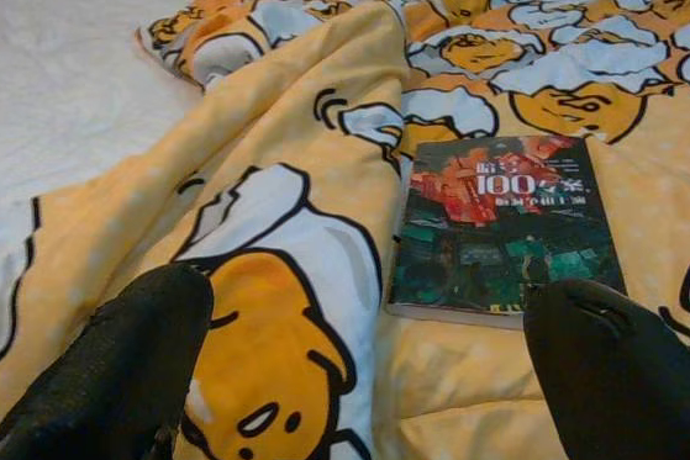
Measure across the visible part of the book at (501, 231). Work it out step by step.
Physical span ≈ 14.1 cm
Edge pixels: (400, 231), (609, 231)
Span in the image = 609 - 400 = 209 px
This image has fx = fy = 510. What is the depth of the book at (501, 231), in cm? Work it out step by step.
Depth = focal length × physical span / span in the image = 510 × 14.1 / 209 = 34.4 cm
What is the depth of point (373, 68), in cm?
49.4
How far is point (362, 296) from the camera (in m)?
0.288
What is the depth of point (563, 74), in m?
0.567
